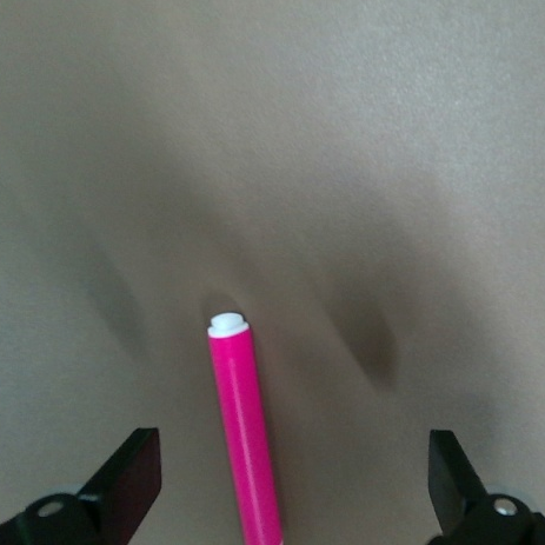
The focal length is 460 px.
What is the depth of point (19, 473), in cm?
20.2
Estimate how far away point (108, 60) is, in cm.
16.3
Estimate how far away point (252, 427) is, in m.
0.170
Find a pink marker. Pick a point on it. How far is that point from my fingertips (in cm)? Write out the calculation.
Where the fingertips would meet: at (296, 440), depth: about 16.4 cm
Pink marker: at (231, 341), depth: about 16.4 cm
Forward = object depth - fingertip depth = 16.4 - 16.4 = 0.0 cm
Right of the fingertips: about -2.3 cm
Down from the fingertips: about -3.6 cm
Total distance = sqrt(forward^2 + right^2 + down^2) = sqrt(0.0^2 + (-2.3)^2 + (-3.6)^2) = 4.3 cm
